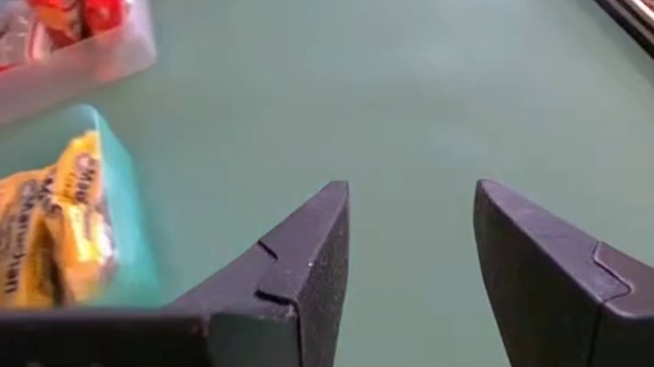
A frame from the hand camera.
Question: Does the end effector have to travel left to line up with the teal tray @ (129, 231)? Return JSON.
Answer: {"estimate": true}

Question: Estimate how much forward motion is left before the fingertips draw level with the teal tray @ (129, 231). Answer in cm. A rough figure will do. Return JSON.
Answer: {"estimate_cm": 24}

